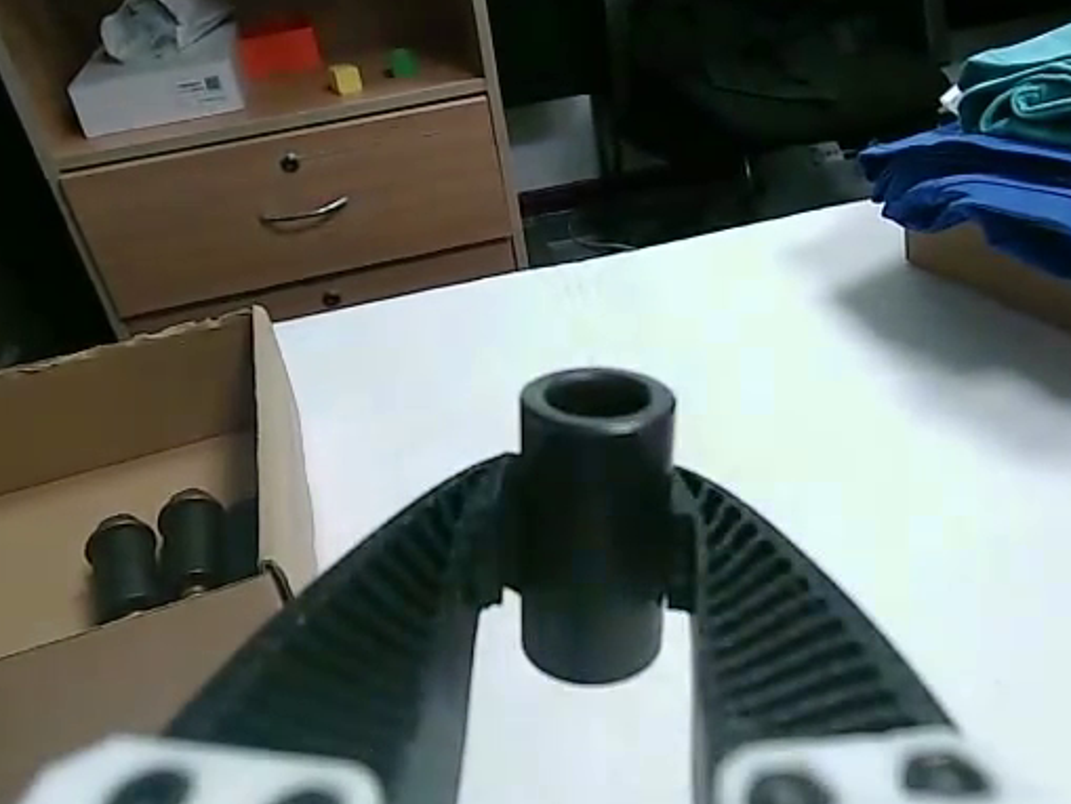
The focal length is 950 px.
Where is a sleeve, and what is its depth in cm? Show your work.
Location: (596, 451)
Opposite edges: (515, 522), (674, 530)
Size in the image = √((674 − 515)² + (530 − 522)²) = 159 px
Physical size ≈ 2.1 cm
Distance = focal length × physical size / size in the image = 950 × 2.1 / 159 = 12.5 cm
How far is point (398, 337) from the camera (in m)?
0.41
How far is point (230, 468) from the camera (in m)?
0.35
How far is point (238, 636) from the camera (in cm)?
23.6
